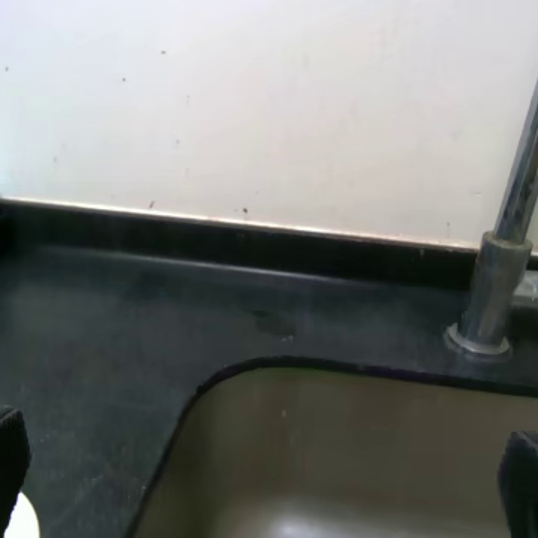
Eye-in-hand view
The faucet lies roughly 328 mm from the fingertips.
